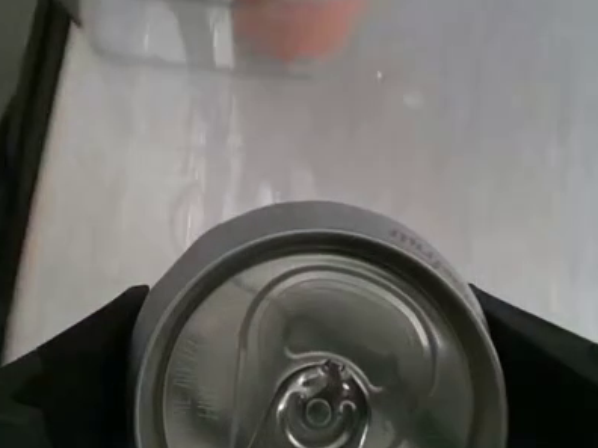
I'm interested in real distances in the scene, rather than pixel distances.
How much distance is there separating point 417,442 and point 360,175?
0.199 m

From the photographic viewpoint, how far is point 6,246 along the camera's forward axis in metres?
0.245

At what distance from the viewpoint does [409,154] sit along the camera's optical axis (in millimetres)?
274

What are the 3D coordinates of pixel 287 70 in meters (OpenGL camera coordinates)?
(-0.007, 0.087, -0.278)

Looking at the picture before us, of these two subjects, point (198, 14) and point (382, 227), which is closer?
point (382, 227)

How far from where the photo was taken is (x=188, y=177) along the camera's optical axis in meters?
0.262

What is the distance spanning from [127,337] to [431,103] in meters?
0.240

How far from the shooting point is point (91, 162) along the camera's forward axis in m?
0.259

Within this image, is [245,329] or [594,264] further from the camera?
[594,264]

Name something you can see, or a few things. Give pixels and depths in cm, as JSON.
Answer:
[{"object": "lid", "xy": [320, 358], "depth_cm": 7.9}]

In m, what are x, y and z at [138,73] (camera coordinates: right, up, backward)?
(-0.091, 0.085, -0.271)

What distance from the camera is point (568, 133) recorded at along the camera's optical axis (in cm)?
28.4

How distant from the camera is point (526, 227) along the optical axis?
0.887 ft

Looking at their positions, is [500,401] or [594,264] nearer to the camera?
[500,401]

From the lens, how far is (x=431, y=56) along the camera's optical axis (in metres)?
0.287

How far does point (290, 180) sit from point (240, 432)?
197mm

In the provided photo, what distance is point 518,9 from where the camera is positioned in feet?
0.978

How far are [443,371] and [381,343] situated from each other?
1.1 centimetres
